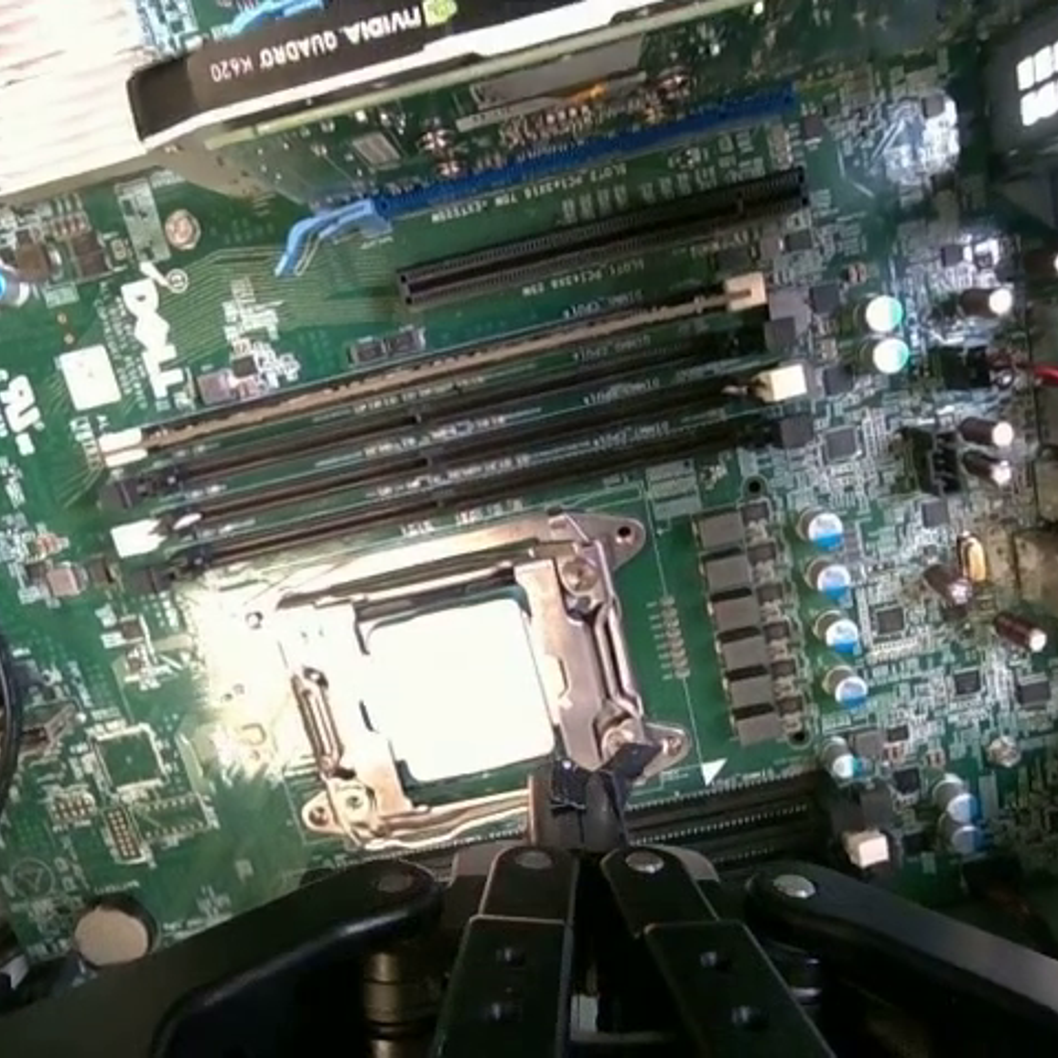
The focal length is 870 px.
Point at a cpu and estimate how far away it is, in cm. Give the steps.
Location: (450, 684)
Endpoints: (371, 715), (537, 671)
Apparent size = √((537 − 371)² + (715 − 671)²) = 172 px
True size ≈ 4.3 cm
Distance = focal length × true size / apparent size = 870 × 4.3 / 172 = 21.8 cm
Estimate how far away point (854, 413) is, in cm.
20.1
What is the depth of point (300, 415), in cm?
20.2
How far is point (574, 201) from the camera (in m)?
0.19
